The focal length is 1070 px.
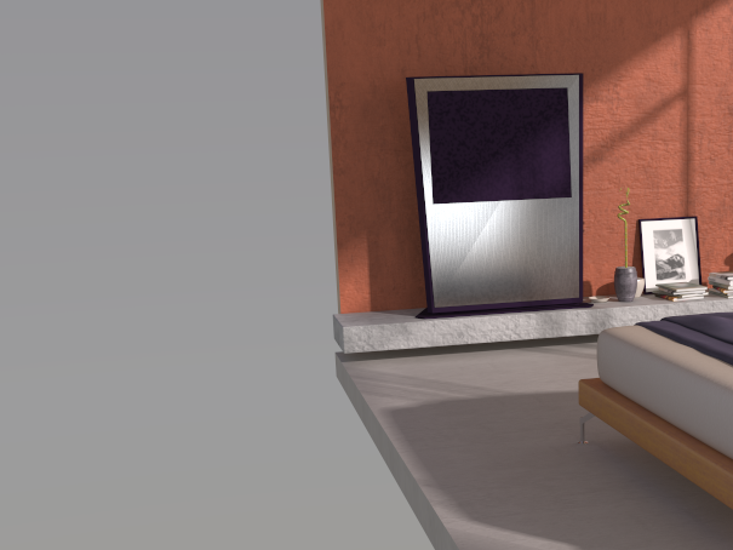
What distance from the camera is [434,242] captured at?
7.17m

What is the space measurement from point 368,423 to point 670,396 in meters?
2.35

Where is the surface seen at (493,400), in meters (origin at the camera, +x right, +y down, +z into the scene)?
(0.71, 0.70, 5.93)

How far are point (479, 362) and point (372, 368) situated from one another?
70 centimetres

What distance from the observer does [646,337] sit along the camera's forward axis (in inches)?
179

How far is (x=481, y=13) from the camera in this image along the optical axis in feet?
24.6

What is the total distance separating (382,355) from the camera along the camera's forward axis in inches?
292

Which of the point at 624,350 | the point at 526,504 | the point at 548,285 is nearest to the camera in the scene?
the point at 526,504

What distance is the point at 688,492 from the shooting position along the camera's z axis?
13.8 feet

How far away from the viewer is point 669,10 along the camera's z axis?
7.69 metres

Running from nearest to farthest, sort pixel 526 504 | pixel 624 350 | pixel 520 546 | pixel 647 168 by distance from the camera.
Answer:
pixel 520 546 → pixel 526 504 → pixel 624 350 → pixel 647 168

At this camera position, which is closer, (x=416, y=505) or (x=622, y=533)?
(x=622, y=533)

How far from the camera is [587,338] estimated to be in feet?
25.1

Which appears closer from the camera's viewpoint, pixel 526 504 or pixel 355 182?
pixel 526 504

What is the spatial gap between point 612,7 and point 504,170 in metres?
1.50

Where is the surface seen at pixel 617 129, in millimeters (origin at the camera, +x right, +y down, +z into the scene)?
(1812, -1054, 7729)

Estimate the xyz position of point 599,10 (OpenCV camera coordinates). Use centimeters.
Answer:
(165, -187, 762)

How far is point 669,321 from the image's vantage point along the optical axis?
4.84 metres

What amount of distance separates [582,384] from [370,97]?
3.22 meters

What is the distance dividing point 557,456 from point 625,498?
0.66 m

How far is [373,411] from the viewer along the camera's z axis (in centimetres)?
584

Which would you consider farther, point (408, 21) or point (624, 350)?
point (408, 21)

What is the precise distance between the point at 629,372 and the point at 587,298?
338 centimetres
